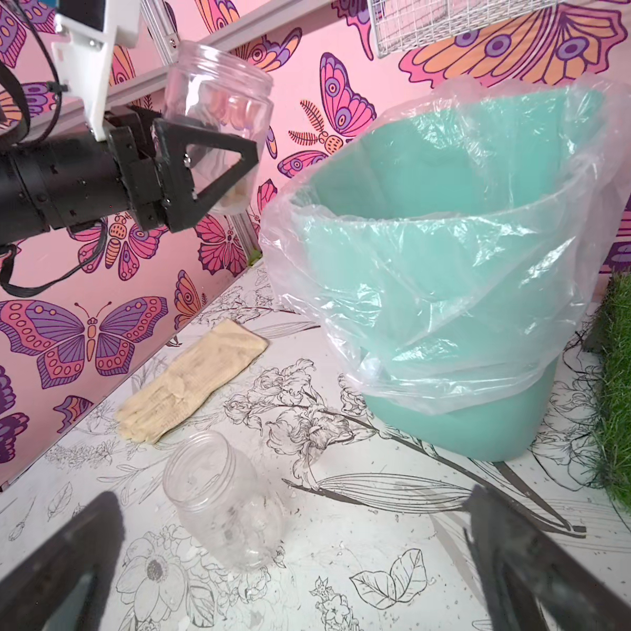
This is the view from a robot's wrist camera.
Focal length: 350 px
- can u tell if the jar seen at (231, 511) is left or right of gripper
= left
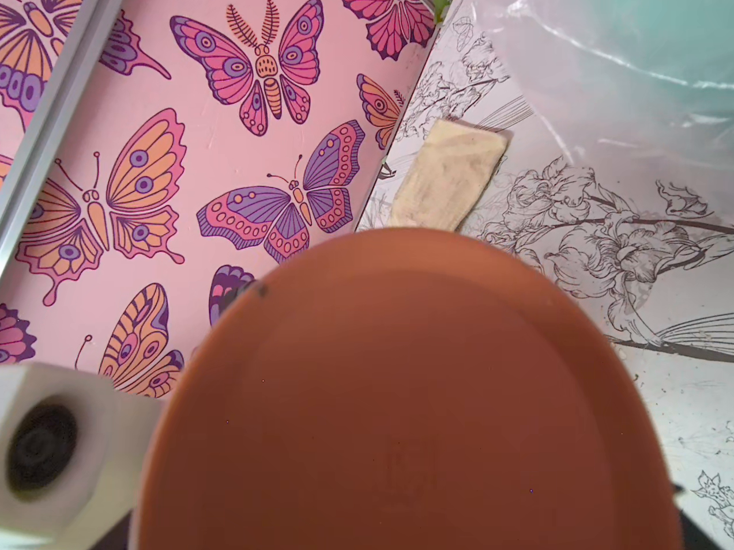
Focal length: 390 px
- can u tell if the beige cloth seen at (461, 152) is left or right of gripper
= right
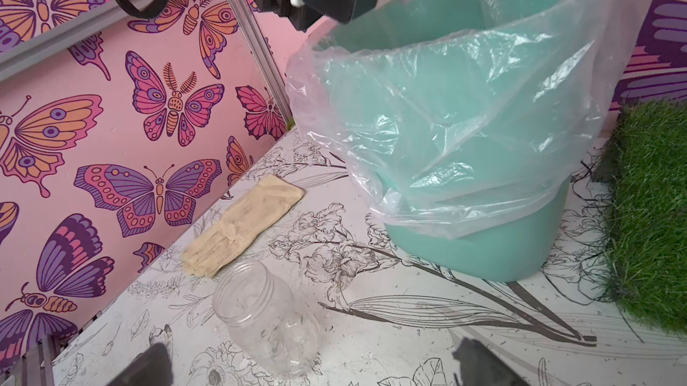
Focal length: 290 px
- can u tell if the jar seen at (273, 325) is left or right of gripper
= left
